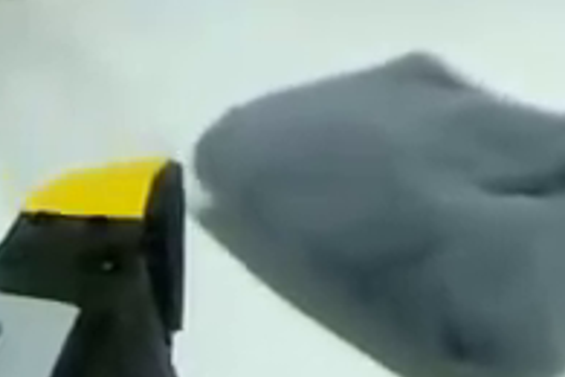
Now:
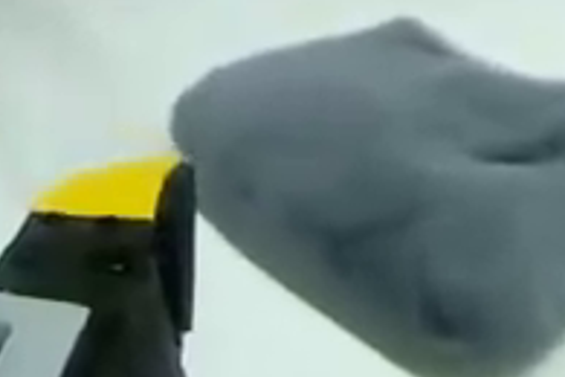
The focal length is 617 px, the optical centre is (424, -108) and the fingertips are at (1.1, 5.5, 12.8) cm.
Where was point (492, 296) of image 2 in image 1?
[507, 324]
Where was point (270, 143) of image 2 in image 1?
[289, 179]
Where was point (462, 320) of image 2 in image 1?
[479, 347]
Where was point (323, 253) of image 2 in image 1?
[346, 287]
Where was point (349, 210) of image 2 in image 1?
[367, 244]
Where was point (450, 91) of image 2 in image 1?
[461, 124]
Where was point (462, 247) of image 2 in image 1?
[477, 279]
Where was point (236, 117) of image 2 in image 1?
[254, 154]
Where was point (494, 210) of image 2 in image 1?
[507, 242]
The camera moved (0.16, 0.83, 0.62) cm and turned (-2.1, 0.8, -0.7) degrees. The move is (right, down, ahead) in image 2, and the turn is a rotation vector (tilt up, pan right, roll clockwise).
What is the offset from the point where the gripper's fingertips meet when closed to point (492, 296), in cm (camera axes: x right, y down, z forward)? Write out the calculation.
In image 1: (507, 324)
Lens distortion: too large to triangulate
Depth by eye ≈ 15.8 cm
Right of the camera ≈ 2.1 cm
Down from the camera ≈ 12.3 cm
From the fingertips = (right, down, depth) - fingertips = (2.1, 12.3, 15.8) - (1.1, 5.5, 12.8) = (1.0, 6.8, 3.0) cm
Between the fingers? no
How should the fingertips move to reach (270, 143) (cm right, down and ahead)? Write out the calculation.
In image 1: (289, 179)
Lens distortion: too large to triangulate
Depth by eye ≈ 22.9 cm
Right of the camera ≈ -6.2 cm
Down from the camera ≈ 10.1 cm
From the fingertips = (right, down, depth) - fingertips = (-6.2, 10.1, 22.9) - (1.1, 5.5, 12.8) = (-7.3, 4.6, 10.1) cm
Between the fingers? no
